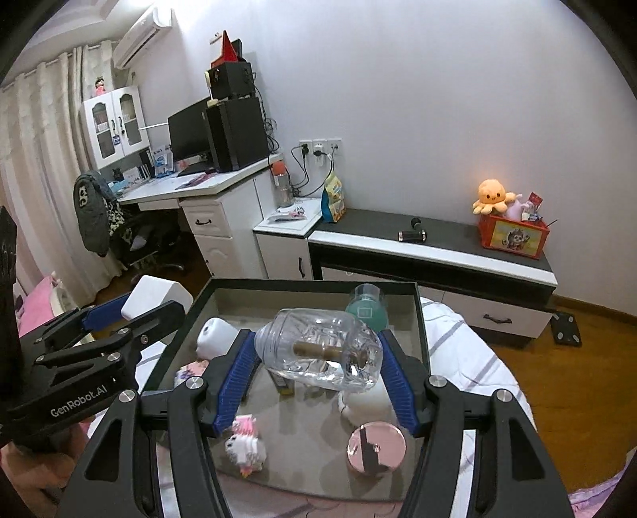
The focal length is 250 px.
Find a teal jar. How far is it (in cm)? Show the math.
Pixel: (364, 311)
Opposite edges: (352, 292), (388, 317)
Apparent size = sqrt((388 - 352)^2 + (317 - 292)^2) = 44 px
Actual size ≈ 4.8 cm
Depth = focal length * actual size / apparent size = 250 * 4.8 / 44 = 27.3 cm
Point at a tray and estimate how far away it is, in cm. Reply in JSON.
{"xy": [416, 319], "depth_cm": 25.8}
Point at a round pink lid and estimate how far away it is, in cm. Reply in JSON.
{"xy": [376, 447], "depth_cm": 14.2}
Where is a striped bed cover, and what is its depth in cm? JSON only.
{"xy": [470, 351], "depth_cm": 24.1}
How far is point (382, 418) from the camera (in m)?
0.169
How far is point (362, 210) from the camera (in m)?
1.280
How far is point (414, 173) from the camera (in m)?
1.056
